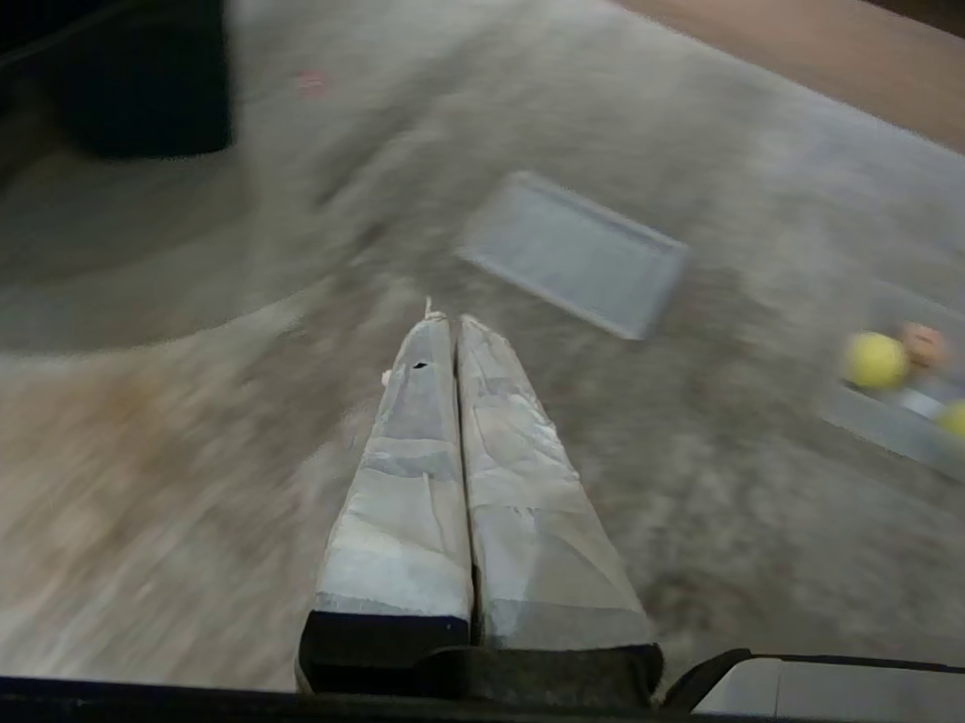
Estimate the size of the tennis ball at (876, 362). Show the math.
Real span ≈ 6.2 cm
Endpoints: (872, 387), (881, 335)
Span in pixels = √((881 - 872)² + (387 - 335)²) = 53 px
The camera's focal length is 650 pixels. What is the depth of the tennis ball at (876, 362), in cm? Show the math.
Depth = focal length · real span / span in pixels = 650 · 6.2 / 53 = 76.0 cm
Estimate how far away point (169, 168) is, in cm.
95.6
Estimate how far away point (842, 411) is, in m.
0.768
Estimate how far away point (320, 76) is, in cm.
106.0
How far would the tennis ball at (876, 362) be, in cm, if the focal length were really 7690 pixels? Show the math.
Depth = focal length · real span / span in pixels = 7690 · 6.2 / 53 = 899.6 cm
